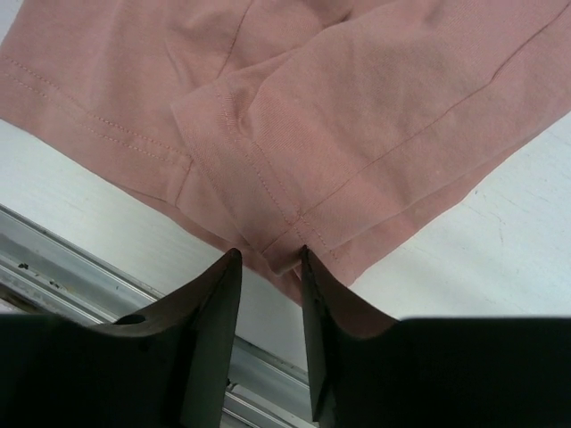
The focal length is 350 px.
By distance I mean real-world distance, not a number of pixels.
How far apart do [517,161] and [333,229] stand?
9.5cm

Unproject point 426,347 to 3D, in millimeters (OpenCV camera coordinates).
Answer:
(13, 12, 32)

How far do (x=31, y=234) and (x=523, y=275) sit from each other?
253mm

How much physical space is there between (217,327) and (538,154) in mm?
166

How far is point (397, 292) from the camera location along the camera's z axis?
0.178 metres

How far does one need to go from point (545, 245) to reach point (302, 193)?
126 mm

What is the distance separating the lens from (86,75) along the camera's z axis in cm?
15.7

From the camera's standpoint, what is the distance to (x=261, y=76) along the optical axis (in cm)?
14.4

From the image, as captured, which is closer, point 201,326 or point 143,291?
point 201,326

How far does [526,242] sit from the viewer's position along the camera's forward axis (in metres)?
0.172

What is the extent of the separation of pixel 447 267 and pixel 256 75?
130 millimetres

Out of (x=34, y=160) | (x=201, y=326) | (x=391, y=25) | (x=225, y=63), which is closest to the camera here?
(x=201, y=326)

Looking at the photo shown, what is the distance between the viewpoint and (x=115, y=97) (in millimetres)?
157

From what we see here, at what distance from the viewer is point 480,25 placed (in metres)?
0.130

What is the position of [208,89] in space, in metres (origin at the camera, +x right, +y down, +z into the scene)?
(-0.031, -0.052, 0.141)

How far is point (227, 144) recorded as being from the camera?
0.140m

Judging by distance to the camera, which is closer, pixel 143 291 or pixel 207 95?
pixel 207 95

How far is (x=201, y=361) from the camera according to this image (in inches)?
3.04

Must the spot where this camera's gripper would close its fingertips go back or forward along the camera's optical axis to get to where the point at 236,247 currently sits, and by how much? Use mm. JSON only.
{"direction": "forward", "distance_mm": 21}

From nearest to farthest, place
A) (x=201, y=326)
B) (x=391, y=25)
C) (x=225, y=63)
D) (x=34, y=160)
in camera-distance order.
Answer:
1. (x=201, y=326)
2. (x=391, y=25)
3. (x=225, y=63)
4. (x=34, y=160)

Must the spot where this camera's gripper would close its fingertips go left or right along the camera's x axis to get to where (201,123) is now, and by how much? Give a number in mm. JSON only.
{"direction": "left", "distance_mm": 27}

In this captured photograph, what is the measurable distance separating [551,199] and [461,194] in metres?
0.047

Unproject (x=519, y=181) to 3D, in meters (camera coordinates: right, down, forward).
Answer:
(0.113, -0.018, 0.166)

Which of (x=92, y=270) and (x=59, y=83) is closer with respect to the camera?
(x=59, y=83)

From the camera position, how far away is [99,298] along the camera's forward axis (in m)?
0.186

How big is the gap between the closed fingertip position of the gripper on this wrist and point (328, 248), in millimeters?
27

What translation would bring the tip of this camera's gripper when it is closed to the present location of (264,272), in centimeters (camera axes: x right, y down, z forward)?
(-0.4, 1.0, 2.6)
